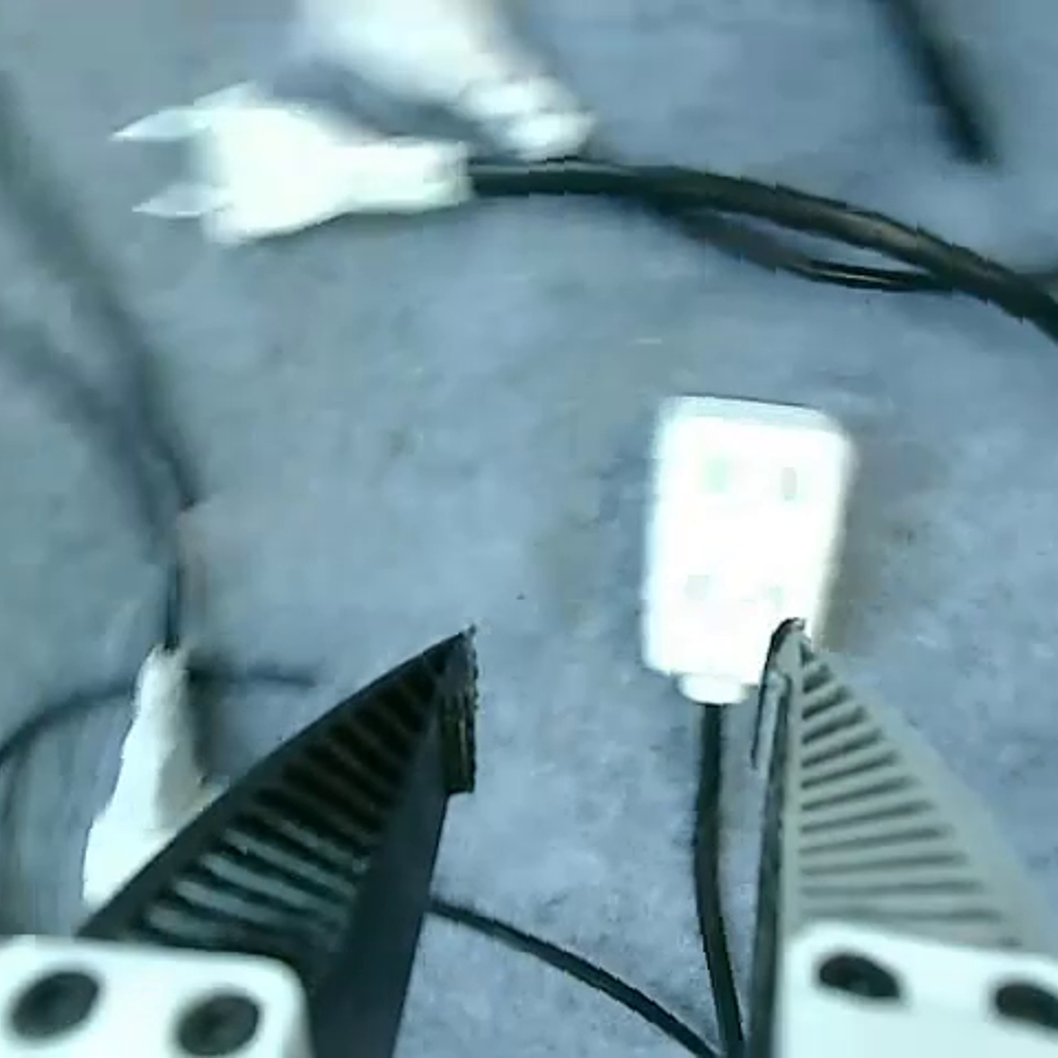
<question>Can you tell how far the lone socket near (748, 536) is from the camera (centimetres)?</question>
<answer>17.0 centimetres, roughly.</answer>
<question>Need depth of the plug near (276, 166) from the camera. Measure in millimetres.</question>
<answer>163 millimetres.</answer>
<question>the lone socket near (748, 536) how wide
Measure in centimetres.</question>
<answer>My estimate is 3.3 centimetres.</answer>
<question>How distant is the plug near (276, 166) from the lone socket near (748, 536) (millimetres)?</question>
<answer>Roughly 99 millimetres in a straight line.</answer>
